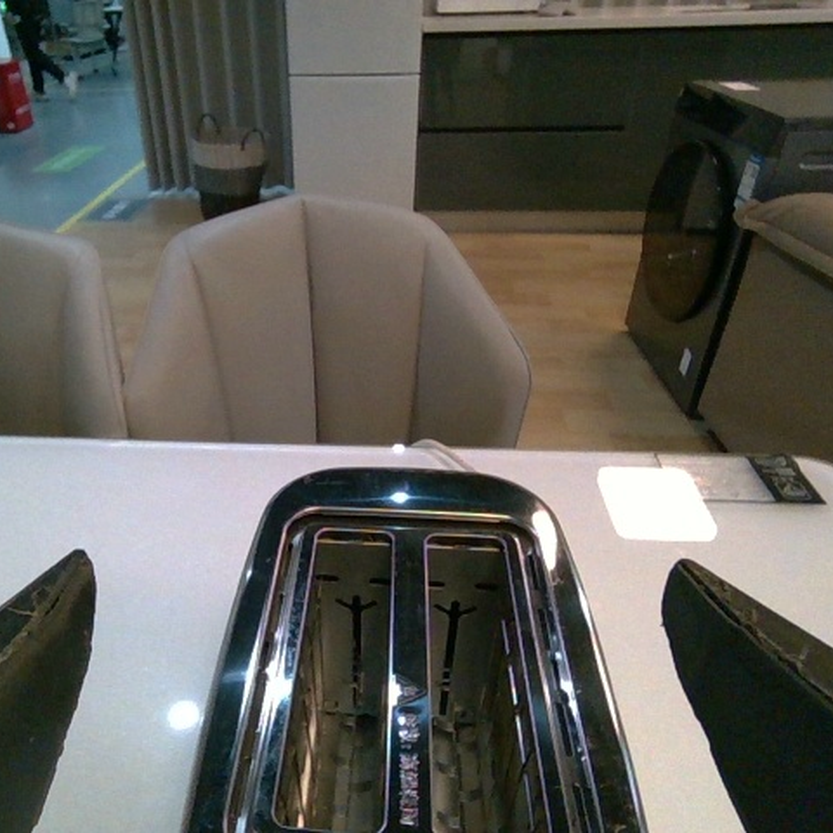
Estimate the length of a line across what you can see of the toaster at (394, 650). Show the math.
Actual size: about 15.1 cm
Opposite edges: (223, 650), (599, 650)
Size in pixels = 599 - 223 = 376 px
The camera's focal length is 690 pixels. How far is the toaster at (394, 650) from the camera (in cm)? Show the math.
Distance = focal length * actual size / size in pixels = 690 * 15.1 / 376 = 27.7 cm
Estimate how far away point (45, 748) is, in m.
0.085
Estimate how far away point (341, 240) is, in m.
0.874
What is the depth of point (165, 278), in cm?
83.4
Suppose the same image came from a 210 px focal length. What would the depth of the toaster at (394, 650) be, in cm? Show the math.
Distance = focal length * actual size / size in pixels = 210 * 15.1 / 376 = 8.4 cm
